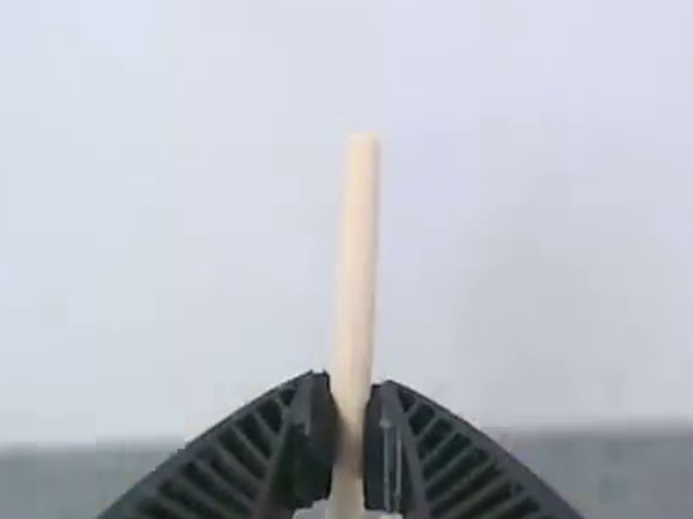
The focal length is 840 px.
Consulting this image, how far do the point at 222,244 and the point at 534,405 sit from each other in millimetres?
225

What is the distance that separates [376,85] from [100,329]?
0.225 metres

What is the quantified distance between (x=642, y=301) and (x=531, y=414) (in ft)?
0.348

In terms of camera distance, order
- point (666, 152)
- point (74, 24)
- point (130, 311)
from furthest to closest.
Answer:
point (130, 311), point (666, 152), point (74, 24)

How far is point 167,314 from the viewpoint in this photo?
1.629 ft

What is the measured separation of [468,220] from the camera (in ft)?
1.509

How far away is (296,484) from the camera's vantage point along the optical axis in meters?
0.111

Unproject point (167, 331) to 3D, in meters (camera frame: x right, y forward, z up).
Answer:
(-0.106, 0.505, -0.042)

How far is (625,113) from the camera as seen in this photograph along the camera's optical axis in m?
0.418

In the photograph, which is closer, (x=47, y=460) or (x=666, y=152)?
(x=666, y=152)

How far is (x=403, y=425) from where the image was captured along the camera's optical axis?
111 millimetres

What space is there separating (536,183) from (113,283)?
0.793 ft

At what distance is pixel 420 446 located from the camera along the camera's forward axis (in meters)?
0.108

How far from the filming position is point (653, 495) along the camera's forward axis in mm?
478

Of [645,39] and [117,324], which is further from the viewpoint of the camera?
[117,324]

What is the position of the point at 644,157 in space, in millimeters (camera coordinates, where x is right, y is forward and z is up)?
(156, 434, 53)

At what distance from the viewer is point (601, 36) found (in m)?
0.391

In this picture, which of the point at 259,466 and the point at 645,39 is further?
the point at 645,39

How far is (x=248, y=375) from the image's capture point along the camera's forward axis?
526 millimetres

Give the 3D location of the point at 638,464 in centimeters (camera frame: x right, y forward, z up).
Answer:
(17.2, 49.6, -12.1)

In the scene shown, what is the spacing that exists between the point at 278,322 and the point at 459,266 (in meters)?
0.112

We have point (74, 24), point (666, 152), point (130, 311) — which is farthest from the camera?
point (130, 311)

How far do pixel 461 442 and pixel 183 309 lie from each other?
1.322 ft
